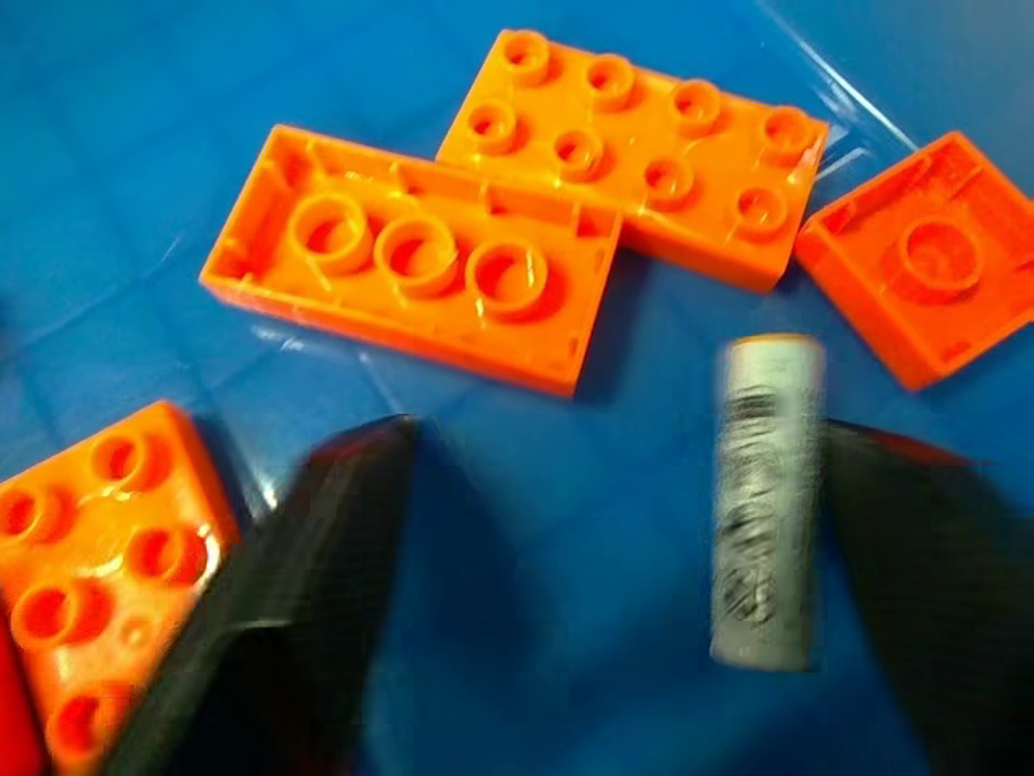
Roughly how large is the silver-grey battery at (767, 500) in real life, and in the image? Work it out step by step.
True size ≈ 4.8 cm
Opposite edges: (760, 668), (774, 335)
Size in pixels = √((774 − 760)² + (668 − 335)²) = 333 px
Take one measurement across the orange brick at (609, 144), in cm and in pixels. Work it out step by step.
True size ≈ 6.2 cm
Opposite edges: (467, 97), (803, 209)
Size in pixels = √((803 − 467)² + (209 − 97)²) = 354 px
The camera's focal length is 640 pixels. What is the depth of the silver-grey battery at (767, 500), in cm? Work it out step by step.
Depth = focal length × true size / size in pixels = 640 × 4.8 / 333 = 9.2 cm
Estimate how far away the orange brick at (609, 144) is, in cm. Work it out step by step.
Depth = focal length × true size / size in pixels = 640 × 6.2 / 354 = 11.2 cm
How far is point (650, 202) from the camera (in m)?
0.11
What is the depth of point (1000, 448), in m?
0.10
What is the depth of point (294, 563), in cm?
6.2
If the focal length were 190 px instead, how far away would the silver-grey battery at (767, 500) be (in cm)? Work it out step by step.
Depth = focal length × true size / size in pixels = 190 × 4.8 / 333 = 2.7 cm
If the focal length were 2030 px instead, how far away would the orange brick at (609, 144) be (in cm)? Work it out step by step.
Depth = focal length × true size / size in pixels = 2030 × 6.2 / 354 = 35.6 cm
